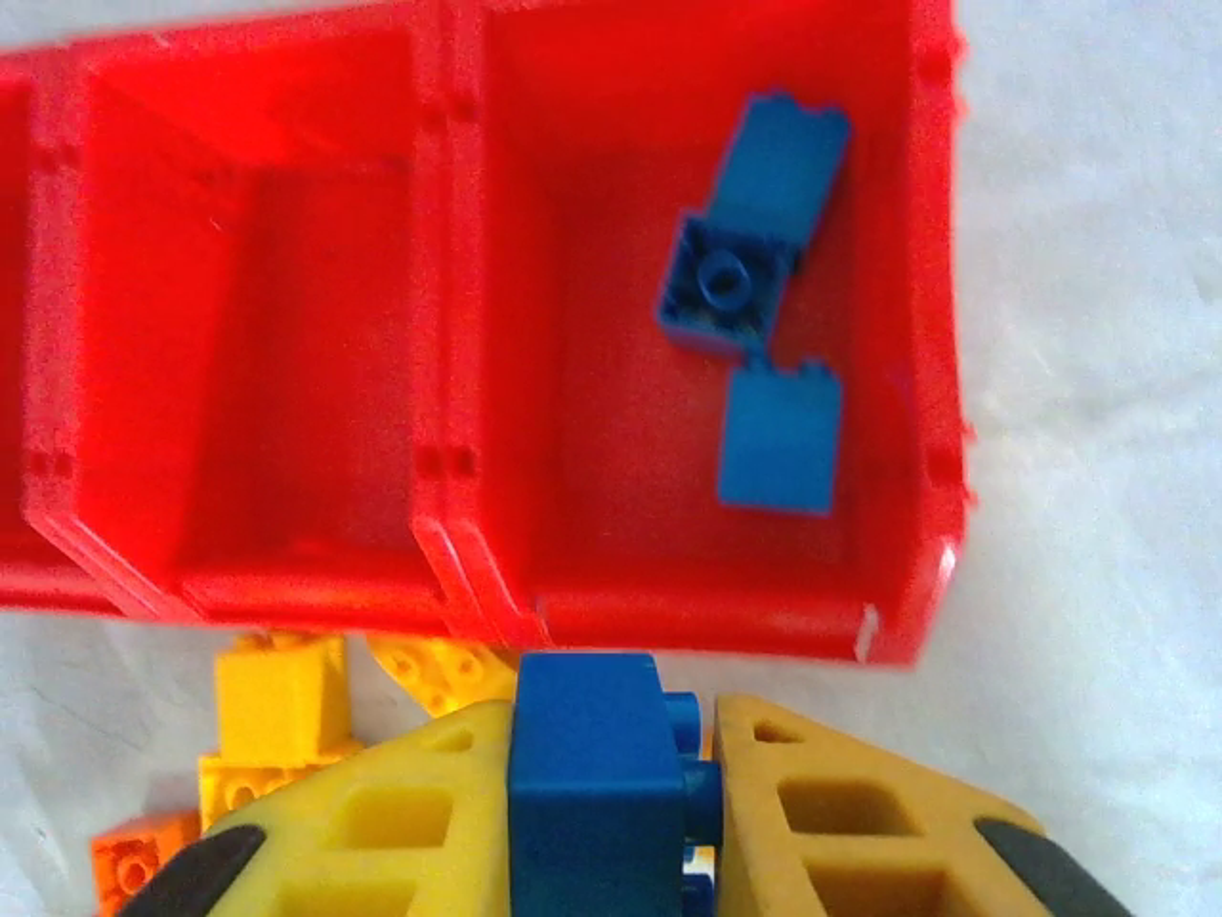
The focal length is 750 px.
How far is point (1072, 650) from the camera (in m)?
0.228
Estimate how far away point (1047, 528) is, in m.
0.230
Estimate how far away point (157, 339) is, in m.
0.239
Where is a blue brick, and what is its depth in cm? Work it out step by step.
Location: (592, 776)
Edge pixels: (508, 785), (718, 785)
Size in the image = 718 - 508 = 210 px
Physical size ≈ 2.0 cm
Distance from the camera = focal length × physical size / size in the image = 750 × 2.0 / 210 = 7.1 cm
